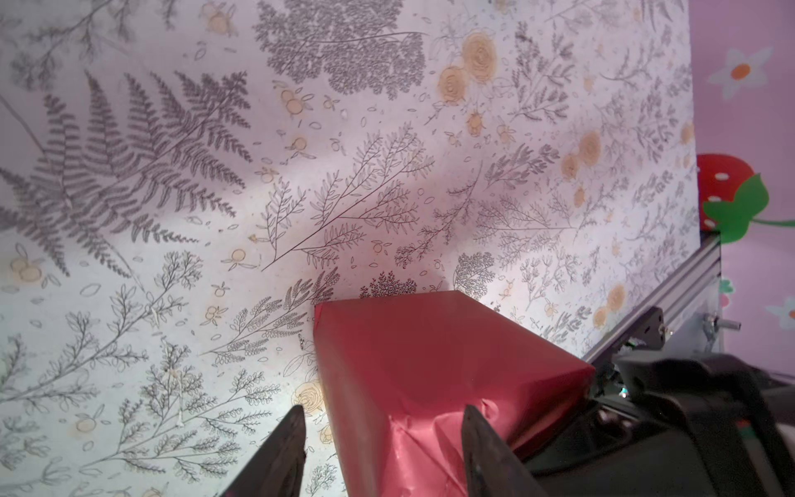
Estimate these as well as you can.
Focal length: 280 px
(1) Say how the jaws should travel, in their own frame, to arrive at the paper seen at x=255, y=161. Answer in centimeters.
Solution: Left 9.0 centimeters, up 5.9 centimeters and forward 14.6 centimeters
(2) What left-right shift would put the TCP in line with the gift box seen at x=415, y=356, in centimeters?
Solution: Right 1.8 centimeters
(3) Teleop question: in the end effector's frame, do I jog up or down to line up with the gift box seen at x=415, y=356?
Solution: Down
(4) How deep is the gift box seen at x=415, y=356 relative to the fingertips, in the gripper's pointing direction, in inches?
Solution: Around 2.1 inches
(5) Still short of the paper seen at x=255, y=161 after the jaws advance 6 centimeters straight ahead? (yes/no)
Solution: Yes
